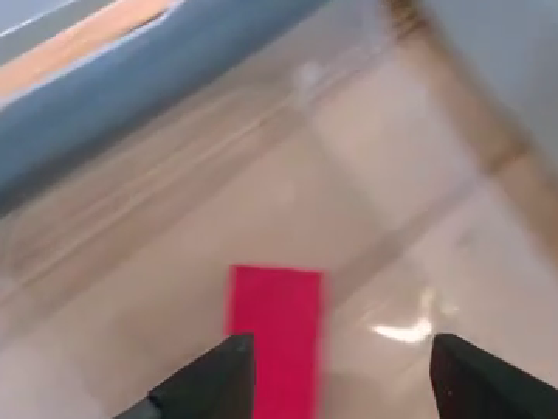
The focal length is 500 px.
How does the arm need to move the fingertips, in the gripper frame, to reach the red block at 276,382 (mm)? The arm brings its fingertips to the red block at 276,382 by translating the gripper 20 millimetres to the left, 29 millimetres down and 37 millimetres forward.
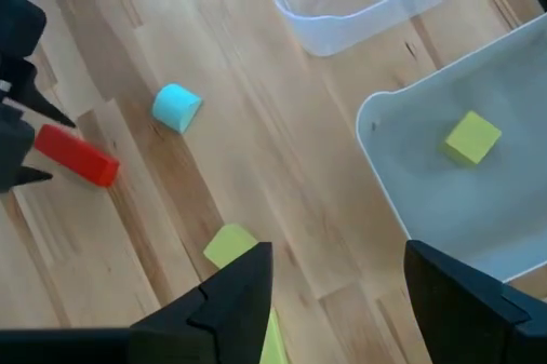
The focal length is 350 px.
How does the arm need to move the fingertips, in the gripper frame, to reach the yellow-green cube at 471,138 (mm)? The arm brings its fingertips to the yellow-green cube at 471,138 by translating the gripper 111 millimetres to the right, 3 millimetres up and 165 millimetres forward.
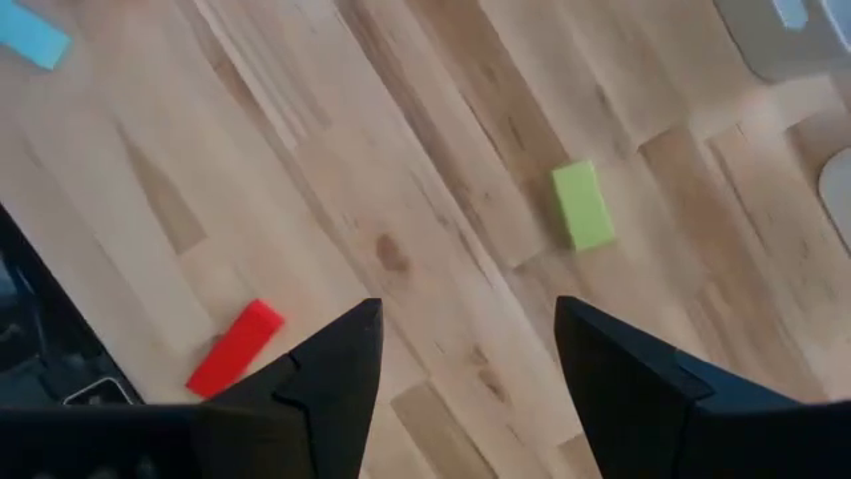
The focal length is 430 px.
How does the arm need to move the fingertips, in the gripper frame, to reach the red block at 236,349 (mm)? The arm brings its fingertips to the red block at 236,349 by translating the gripper 165 millimetres to the left, 142 millimetres down and 189 millimetres forward.
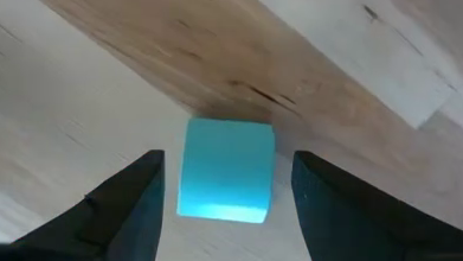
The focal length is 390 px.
How does the arm need to move the fingertips, in the gripper frame, to reach the teal cube at 225,171 (mm)? The arm brings its fingertips to the teal cube at 225,171 by translating the gripper 2 millimetres to the left, 7 millimetres down and 11 millimetres forward.
